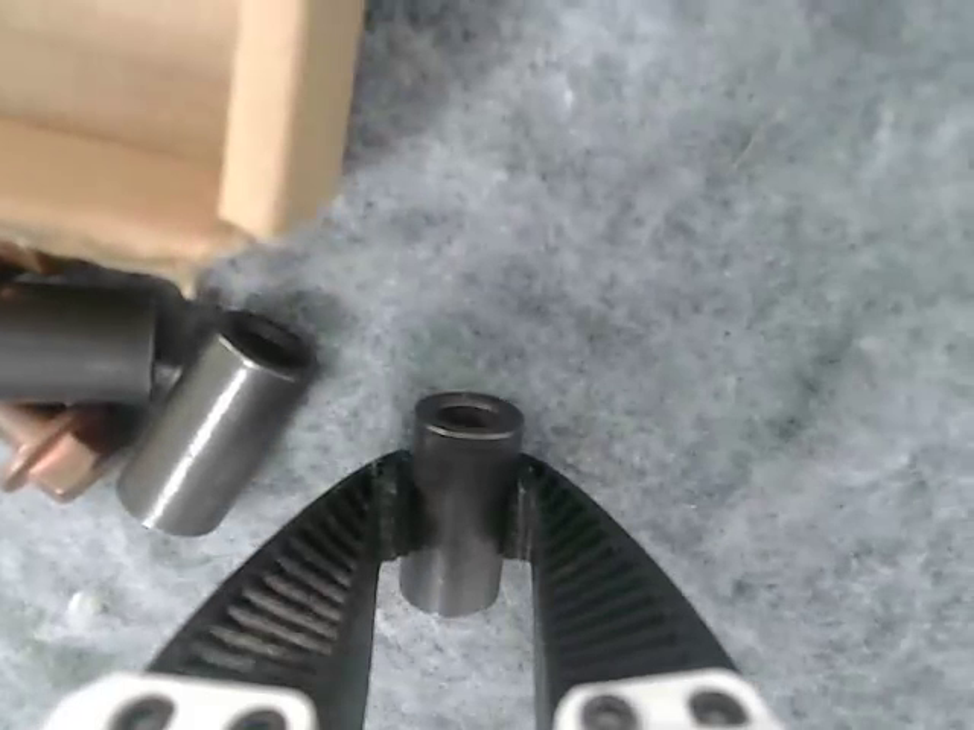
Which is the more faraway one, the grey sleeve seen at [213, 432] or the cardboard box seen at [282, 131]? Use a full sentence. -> Ranking the grey sleeve seen at [213, 432] and the cardboard box seen at [282, 131] by depth, the farther comes out as the grey sleeve.
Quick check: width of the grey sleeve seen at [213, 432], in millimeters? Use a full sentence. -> A grasp on the grey sleeve seen at [213, 432] requires a jaw opening of about 17 mm.
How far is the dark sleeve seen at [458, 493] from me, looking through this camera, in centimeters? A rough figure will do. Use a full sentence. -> The dark sleeve seen at [458, 493] is at a depth of 11 cm.
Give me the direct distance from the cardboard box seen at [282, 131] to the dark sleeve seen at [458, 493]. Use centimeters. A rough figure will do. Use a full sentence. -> Between the cardboard box seen at [282, 131] and the dark sleeve seen at [458, 493], the distance is 6 cm.
